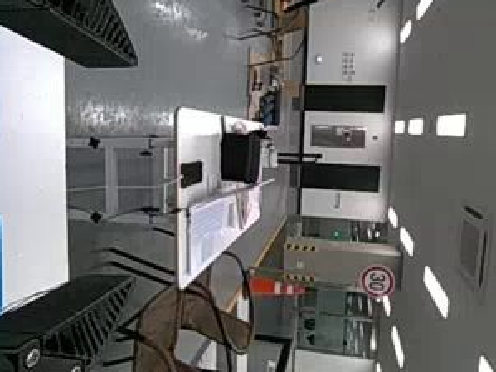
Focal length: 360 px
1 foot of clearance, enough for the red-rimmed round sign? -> No.
